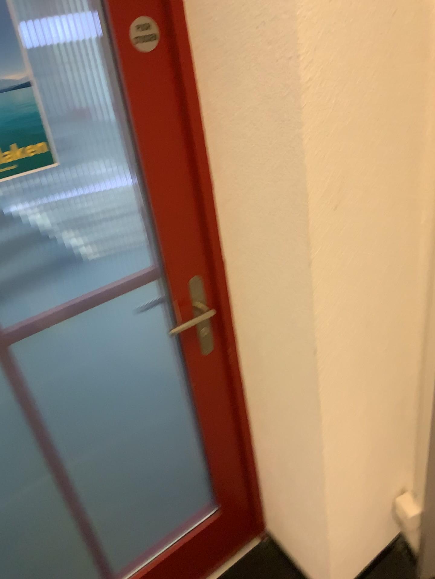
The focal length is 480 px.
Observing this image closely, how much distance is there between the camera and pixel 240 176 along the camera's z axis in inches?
37.7

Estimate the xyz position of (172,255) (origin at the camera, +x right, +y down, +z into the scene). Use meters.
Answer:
(-0.10, -0.06, 1.09)

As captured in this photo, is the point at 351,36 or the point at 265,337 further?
the point at 265,337

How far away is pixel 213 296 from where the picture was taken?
1.20 metres

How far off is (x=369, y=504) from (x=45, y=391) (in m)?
0.97

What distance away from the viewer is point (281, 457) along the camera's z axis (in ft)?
4.34

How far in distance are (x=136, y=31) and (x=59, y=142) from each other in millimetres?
249

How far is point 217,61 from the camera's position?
0.87 metres

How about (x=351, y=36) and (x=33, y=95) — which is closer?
(x=351, y=36)

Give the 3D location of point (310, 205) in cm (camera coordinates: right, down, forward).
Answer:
(16, -13, 83)

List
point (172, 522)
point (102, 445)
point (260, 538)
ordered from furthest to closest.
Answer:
point (260, 538), point (172, 522), point (102, 445)

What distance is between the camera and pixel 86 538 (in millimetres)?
1262

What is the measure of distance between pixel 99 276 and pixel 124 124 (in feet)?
2.03

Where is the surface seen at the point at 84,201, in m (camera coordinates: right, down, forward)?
(-0.58, -0.36, 2.09)

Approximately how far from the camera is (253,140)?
874 mm

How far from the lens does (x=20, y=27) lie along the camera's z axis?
81 cm

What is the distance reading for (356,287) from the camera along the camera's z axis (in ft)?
3.27

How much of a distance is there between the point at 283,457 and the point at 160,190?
31.1 inches

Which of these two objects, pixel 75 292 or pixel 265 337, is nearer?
pixel 265 337

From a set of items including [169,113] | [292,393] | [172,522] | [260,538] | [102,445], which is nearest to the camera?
[169,113]

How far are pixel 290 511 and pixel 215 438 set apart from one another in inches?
12.1

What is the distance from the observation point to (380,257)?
3.34 feet

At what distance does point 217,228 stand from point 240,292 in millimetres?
160
